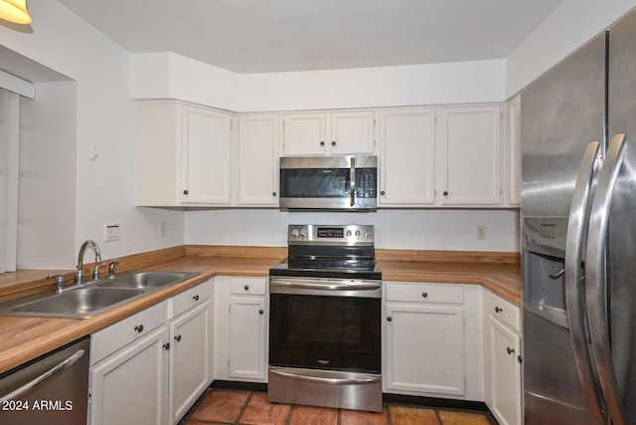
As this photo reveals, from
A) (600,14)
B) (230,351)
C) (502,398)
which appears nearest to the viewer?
(600,14)

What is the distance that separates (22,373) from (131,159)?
162cm

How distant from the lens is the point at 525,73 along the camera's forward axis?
2.00 m

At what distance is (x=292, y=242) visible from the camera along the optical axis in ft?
8.69

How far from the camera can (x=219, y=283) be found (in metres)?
2.26

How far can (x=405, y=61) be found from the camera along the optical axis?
2.29m

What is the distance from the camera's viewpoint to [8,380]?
926 mm

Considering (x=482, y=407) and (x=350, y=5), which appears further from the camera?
(x=482, y=407)

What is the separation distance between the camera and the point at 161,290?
5.56 feet

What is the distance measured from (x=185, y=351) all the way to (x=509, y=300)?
72.6 inches

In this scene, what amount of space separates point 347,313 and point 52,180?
192 centimetres

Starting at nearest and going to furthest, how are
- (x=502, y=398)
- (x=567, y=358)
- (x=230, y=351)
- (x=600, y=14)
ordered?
(x=567, y=358) → (x=600, y=14) → (x=502, y=398) → (x=230, y=351)

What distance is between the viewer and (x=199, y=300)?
80.4 inches

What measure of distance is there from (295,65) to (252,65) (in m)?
0.32

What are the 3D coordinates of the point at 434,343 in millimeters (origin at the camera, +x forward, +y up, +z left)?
(2066, -851, -758)

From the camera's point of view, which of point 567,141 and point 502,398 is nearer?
point 567,141

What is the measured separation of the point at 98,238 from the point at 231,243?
109 centimetres

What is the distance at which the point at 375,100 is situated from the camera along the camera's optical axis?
2391 mm

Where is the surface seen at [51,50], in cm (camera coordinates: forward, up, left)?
(164, 83, 137)

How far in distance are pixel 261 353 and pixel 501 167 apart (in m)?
2.13

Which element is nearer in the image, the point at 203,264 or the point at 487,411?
the point at 487,411

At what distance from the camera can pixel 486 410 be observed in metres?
2.04

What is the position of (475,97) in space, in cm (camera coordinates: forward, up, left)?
(229, 83, -113)
